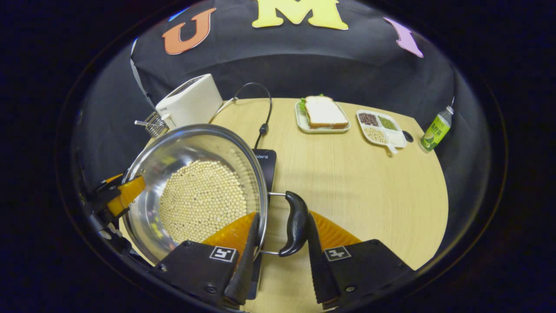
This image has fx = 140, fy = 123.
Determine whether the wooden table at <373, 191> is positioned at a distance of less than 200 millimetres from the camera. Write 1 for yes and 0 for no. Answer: 0
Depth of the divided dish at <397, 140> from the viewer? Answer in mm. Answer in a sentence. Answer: The camera sees the divided dish at <397, 140> at a depth of 299 millimetres.
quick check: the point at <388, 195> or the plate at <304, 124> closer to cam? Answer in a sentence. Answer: Of the point at <388, 195> and the plate at <304, 124>, the camera is closer to the point at <388, 195>.
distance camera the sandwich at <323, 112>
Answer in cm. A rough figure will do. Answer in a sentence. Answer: The distance between the lens and the sandwich at <323, 112> is 35 centimetres.
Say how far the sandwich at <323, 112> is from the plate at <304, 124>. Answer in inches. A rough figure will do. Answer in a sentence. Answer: The sandwich at <323, 112> and the plate at <304, 124> are 3 inches apart.
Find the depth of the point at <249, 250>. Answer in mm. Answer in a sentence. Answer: Relative to the camera, the point at <249, 250> sits at a depth of 73 millimetres.
